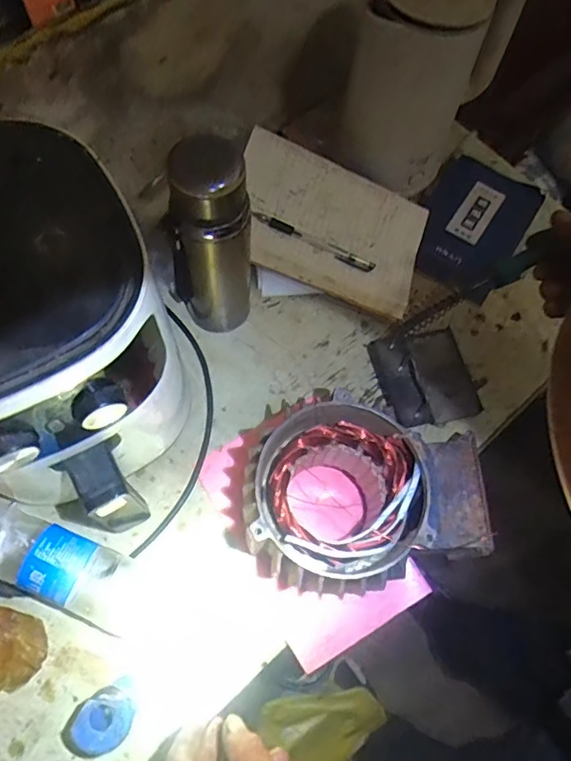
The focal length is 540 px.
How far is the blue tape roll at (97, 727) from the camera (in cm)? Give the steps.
Endpoints: (101, 690), (101, 756)
Actual span: about 5.8 cm
Apparent span = 756 - 690 = 66 px
Distance = focal length * actual span / apparent span = 540 * 5.8 / 66 = 47.5 cm
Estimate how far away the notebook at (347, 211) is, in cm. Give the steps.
Endpoints: (244, 156), (424, 231)
Actual span: about 24.2 cm
Apparent span = sqrt((424 - 244)^2 + (231 - 156)^2) = 195 px
Distance = focal length * actual span / apparent span = 540 * 24.2 / 195 = 67.0 cm
